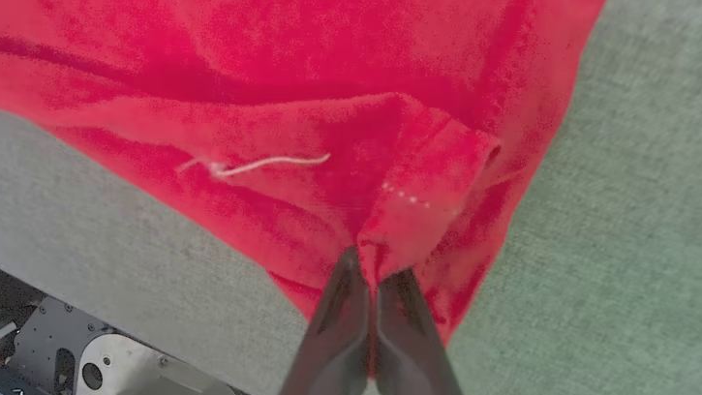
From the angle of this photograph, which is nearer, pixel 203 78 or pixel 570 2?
pixel 570 2

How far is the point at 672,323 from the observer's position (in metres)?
0.101

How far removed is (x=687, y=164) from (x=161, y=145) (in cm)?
11.4

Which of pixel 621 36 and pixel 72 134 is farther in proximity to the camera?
pixel 72 134

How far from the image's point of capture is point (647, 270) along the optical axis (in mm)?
99

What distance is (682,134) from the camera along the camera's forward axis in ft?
0.283

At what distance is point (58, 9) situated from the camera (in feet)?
0.379

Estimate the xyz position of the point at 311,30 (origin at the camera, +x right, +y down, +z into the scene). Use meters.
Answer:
(-0.008, -0.034, 0.098)

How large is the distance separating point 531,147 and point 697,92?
0.030 metres

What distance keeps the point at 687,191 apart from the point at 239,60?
95mm

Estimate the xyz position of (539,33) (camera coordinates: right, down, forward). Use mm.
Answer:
(34, -29, 84)

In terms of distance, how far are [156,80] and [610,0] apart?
3.81 inches

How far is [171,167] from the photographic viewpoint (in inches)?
4.74

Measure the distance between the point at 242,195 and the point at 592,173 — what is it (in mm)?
78

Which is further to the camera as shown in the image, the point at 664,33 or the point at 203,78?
the point at 203,78

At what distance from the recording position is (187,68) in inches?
4.31

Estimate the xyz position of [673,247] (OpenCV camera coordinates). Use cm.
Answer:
(6.5, 1.0, 9.5)

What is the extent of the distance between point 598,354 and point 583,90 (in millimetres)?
61

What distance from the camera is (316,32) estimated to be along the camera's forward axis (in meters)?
0.098

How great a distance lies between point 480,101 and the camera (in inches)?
3.64

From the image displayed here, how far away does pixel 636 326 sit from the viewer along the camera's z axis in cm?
10.4
